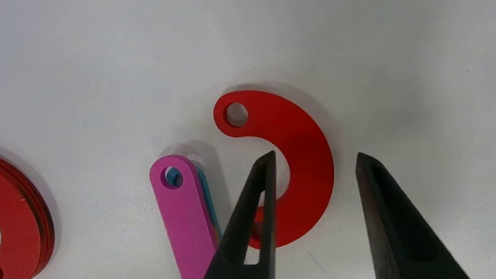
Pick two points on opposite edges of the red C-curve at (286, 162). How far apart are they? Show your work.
Physical size ≈ 6.0 cm
Edge pixels: (250, 90), (317, 222)
Size in pixels = √((317 − 250)² + (222 − 90)²) = 148 px
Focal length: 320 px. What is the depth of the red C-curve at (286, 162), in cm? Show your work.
Distance = focal length × physical size / size in pixels = 320 × 6.0 / 148 = 13.0 cm
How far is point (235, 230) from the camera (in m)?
0.09
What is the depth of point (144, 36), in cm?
13.0
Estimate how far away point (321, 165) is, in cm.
12.9
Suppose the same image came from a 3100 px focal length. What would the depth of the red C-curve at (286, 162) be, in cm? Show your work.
Distance = focal length × physical size / size in pixels = 3100 × 6.0 / 148 = 125.7 cm
